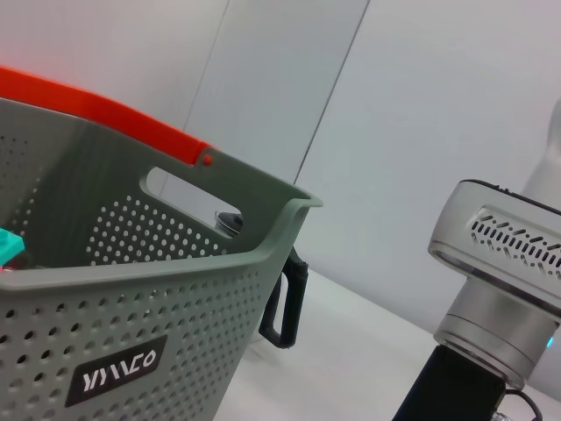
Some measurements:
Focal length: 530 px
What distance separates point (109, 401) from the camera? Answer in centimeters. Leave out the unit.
25.4
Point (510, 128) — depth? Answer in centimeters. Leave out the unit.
82.9
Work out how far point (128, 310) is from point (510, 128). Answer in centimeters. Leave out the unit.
75.0
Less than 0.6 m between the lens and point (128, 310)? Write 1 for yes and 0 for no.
1
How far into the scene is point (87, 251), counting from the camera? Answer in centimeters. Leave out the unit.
48.9
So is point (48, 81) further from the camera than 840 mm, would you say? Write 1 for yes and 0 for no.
0
